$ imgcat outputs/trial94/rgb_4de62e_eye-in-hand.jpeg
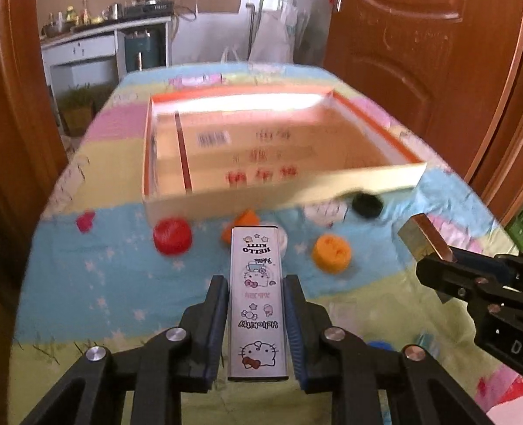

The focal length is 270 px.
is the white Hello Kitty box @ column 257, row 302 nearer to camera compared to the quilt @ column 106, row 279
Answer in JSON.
{"result": true}
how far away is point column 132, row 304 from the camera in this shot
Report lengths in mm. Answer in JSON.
{"result_mm": 160}
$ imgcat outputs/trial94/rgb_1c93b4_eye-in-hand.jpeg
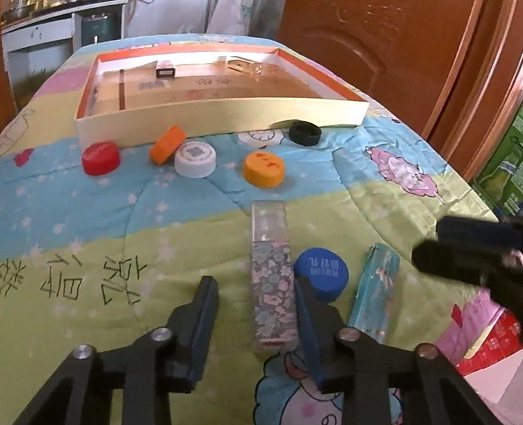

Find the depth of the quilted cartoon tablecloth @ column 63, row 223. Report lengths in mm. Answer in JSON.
{"result_mm": 129}
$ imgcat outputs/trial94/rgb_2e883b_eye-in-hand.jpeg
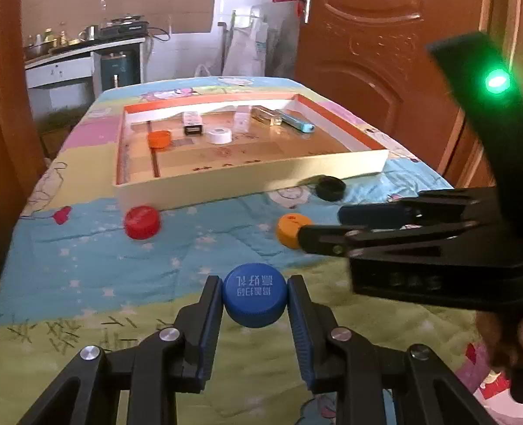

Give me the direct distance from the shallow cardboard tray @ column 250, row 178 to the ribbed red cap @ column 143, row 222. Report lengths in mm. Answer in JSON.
{"result_mm": 101}
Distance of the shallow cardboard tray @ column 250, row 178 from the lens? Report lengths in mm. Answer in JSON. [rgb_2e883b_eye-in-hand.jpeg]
{"result_mm": 236}
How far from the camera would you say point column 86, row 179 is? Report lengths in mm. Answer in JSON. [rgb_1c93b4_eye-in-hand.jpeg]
{"result_mm": 158}
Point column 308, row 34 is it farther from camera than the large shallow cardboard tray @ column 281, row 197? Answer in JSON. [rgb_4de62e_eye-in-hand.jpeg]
{"result": true}
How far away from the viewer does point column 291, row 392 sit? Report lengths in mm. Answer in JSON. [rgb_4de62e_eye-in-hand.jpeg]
{"result_mm": 133}
